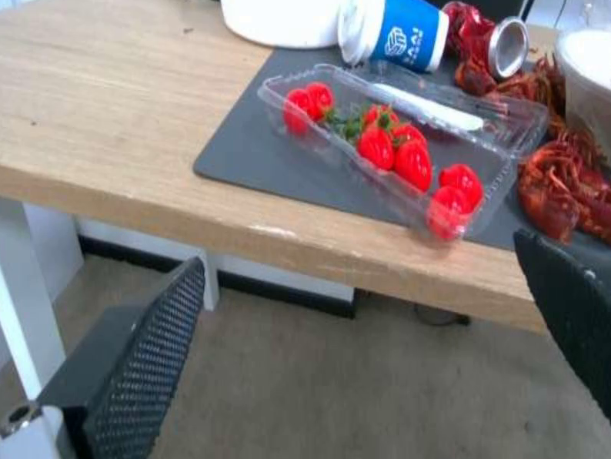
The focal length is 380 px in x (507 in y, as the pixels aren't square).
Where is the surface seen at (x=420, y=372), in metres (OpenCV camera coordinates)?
(0.333, 0.309, 1.057)

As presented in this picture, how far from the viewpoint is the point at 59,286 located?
115.0 cm

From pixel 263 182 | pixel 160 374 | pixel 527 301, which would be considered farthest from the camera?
pixel 263 182

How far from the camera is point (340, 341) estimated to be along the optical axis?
3.632 feet

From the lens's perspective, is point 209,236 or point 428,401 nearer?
point 209,236

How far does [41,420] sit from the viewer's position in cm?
7.1

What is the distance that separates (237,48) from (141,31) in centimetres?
12.4

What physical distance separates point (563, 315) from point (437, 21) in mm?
405

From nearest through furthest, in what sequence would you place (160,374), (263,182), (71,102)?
(160,374) < (263,182) < (71,102)

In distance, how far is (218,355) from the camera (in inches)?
41.24

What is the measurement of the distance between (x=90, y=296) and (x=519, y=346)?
1322mm

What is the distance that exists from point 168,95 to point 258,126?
100mm

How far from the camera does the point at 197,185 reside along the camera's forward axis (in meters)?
0.267

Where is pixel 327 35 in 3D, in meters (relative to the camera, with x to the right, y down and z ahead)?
(0.029, -0.183, 0.469)

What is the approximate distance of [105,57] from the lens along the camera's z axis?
16.12 inches

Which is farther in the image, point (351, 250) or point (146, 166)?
point (146, 166)

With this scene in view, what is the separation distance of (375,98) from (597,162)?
193 mm

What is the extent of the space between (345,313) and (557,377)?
2.151 ft

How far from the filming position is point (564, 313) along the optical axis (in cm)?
8.9

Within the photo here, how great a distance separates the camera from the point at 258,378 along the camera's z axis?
1011mm

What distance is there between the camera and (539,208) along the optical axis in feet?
0.840

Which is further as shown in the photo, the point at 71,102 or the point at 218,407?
the point at 218,407

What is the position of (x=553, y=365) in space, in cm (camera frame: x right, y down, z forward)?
(77.0, 31.7, 111.0)
